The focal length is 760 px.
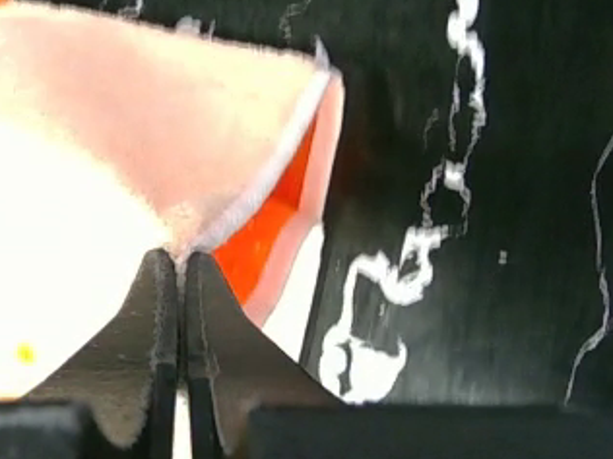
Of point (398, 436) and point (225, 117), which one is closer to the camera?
point (398, 436)

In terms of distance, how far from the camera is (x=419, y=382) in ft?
0.714

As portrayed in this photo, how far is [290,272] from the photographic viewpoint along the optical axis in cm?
20.2

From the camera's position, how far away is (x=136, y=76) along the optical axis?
194 millimetres

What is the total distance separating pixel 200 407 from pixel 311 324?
14.5cm

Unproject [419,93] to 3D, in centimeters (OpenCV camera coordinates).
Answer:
(2.9, -3.6, 20.3)

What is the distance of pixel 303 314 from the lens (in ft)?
0.724

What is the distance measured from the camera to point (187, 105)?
18.6cm

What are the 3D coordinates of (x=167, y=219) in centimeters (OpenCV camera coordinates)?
(-2.8, -0.2, 15.4)

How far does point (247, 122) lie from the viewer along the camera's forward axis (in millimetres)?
182

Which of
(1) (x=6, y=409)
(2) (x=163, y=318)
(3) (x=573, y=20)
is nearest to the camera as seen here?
(1) (x=6, y=409)

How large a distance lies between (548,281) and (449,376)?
0.037 m

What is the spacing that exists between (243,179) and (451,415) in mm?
135

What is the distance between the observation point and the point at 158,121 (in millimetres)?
180

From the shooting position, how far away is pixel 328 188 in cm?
21.4

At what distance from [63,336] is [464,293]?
10.5 centimetres

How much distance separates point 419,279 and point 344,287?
0.069 ft

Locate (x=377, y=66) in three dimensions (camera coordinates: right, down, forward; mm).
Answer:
(18, -43, 204)

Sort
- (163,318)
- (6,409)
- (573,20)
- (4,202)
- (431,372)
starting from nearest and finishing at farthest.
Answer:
(6,409) → (163,318) → (4,202) → (573,20) → (431,372)

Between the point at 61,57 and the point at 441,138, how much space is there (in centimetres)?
10.3

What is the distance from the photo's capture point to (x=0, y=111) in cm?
17.5

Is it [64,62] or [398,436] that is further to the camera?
[64,62]
